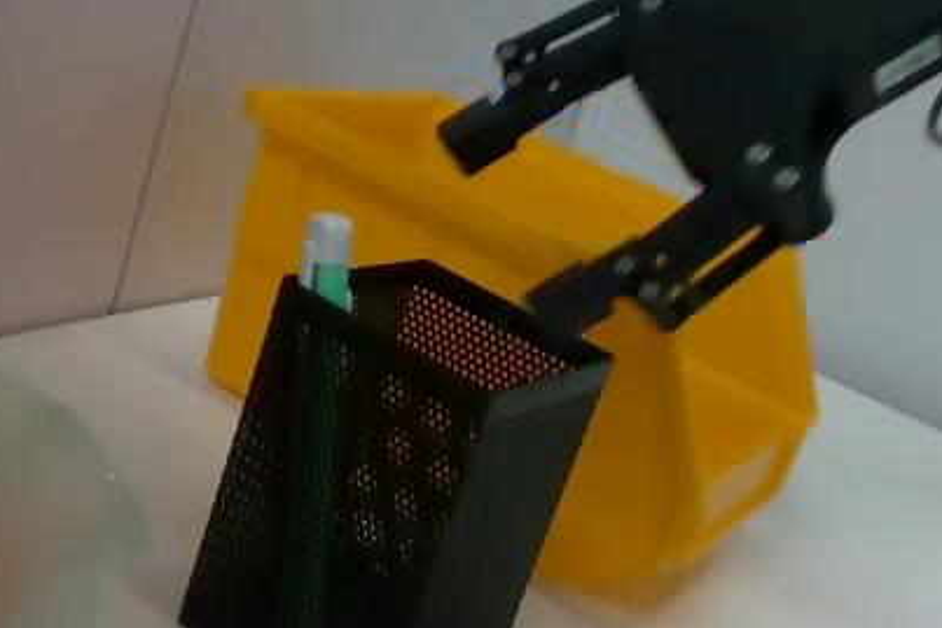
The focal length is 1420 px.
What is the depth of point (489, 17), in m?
0.78
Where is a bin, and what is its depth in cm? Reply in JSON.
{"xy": [650, 489], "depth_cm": 47.3}
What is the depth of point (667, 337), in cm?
45.7
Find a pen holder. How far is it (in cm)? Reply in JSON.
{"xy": [410, 428], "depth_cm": 36.2}
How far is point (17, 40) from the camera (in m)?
0.50
